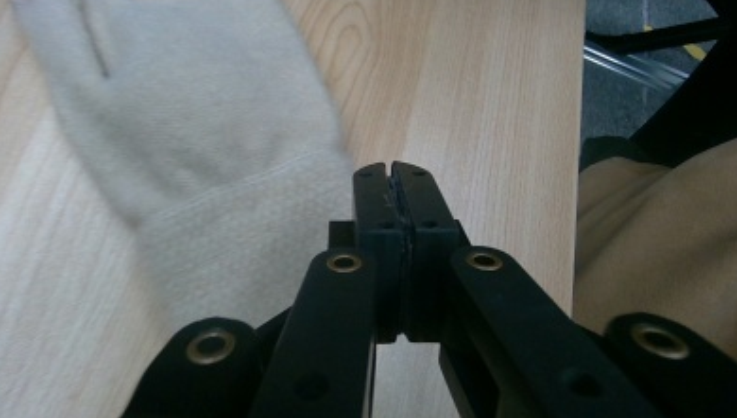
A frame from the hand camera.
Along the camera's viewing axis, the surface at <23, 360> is 12.0 centimetres out.
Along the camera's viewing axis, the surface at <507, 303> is 6.5 centimetres out.
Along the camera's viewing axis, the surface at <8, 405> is 11.6 centimetres out.
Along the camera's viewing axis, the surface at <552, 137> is 18.9 centimetres out.
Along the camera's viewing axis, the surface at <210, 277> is 12.5 centimetres out.
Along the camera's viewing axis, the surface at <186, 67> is 13.8 centimetres out.
